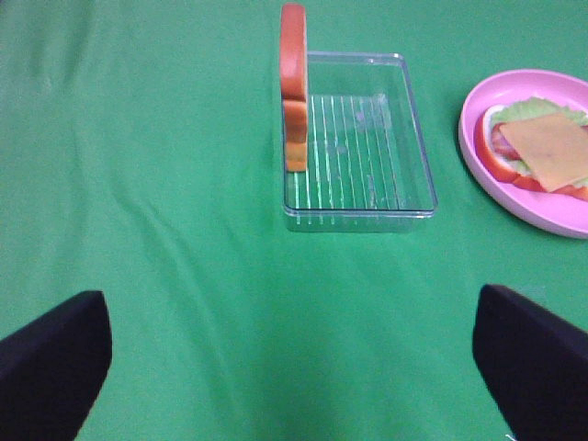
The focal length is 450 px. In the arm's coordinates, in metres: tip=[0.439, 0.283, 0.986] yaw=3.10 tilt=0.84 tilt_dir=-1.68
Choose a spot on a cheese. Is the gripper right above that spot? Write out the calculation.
Cheese: at (549, 142)
Spot straight below the gripper: (255, 393)
Gap right in the image ≈ 0.281 m
Gap up in the image ≈ 0.233 m
Image right, in the arm's axes = (cos(yaw), sin(yaw)) = (cos(3.10), sin(3.10)) = (-0.999, 0.042)
Image up, in the arm's axes = (-sin(yaw), cos(yaw)) = (-0.042, -0.999)
Move = gap right × image right + gap up × image up = 0.281 × (-0.999, 0.042) + 0.233 × (-0.042, -0.999) = (-0.291, -0.221) m
Target = tip + move = (0.439, 0.283) + (-0.291, -0.221) = (0.148, 0.062) m
Distance to move = √((-0.291)² + (-0.221)²) = 0.365 m
Lined up (within 0.02 m)? 0.365 ≥ 0.02, so no
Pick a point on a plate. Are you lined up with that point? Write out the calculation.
Plate: at (556, 213)
Spot straight below the gripper: (255, 393)
Gap right in the image ≈ 0.283 m
Gap up in the image ≈ 0.166 m
Image right, in the arm's axes = (cos(yaw), sin(yaw)) = (cos(3.10), sin(3.10)) = (-0.999, 0.042)
Image up, in the arm's axes = (-sin(yaw), cos(yaw)) = (-0.042, -0.999)
Move = gap right × image right + gap up × image up = 0.283 × (-0.999, 0.042) + 0.166 × (-0.042, -0.999) = (-0.290, -0.154) m
Target = tip + move = (0.439, 0.283) + (-0.290, -0.154) = (0.149, 0.129) m
Distance to move = √((-0.290)² + (-0.154)²) = 0.328 m
Lined up (within 0.02 m)? 0.328 ≥ 0.02, so no
